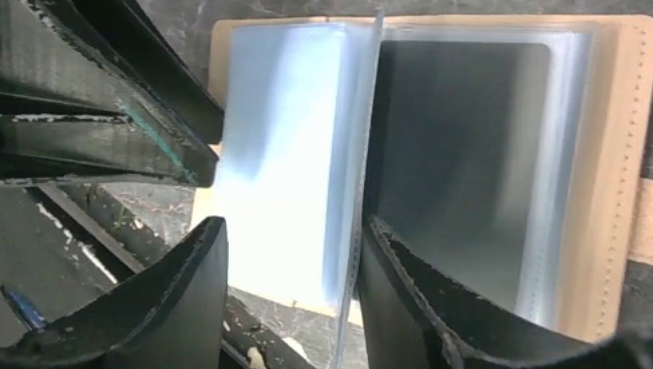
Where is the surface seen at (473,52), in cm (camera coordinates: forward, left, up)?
(17.4, -4.4, 4.0)

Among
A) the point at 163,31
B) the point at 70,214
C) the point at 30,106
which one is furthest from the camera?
the point at 70,214

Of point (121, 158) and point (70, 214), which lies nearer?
point (121, 158)

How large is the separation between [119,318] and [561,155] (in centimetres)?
12.8

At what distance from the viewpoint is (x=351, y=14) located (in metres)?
0.198

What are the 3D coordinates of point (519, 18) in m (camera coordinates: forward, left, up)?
(0.167, -0.055, 0.048)

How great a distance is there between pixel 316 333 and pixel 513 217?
0.084m

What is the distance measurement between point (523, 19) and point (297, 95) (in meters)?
0.078

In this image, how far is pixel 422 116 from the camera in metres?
0.183

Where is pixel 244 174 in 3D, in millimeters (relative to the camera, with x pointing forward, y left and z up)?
(220, 32, 4)

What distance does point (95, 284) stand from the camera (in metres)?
0.293

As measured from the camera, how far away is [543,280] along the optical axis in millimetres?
167

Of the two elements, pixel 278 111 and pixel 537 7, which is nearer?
pixel 537 7

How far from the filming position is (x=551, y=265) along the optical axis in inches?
6.53

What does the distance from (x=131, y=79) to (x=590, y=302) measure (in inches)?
5.75

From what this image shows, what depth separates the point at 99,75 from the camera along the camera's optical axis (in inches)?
6.77

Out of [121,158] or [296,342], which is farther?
[296,342]

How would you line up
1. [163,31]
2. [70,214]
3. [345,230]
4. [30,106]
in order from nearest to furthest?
[30,106] → [345,230] → [163,31] → [70,214]

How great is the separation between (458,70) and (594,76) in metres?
0.038

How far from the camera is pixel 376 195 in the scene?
0.192 m

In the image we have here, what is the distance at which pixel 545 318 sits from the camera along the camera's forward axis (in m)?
0.168

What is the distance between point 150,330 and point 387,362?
4.1 cm

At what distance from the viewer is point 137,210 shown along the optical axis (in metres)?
0.271
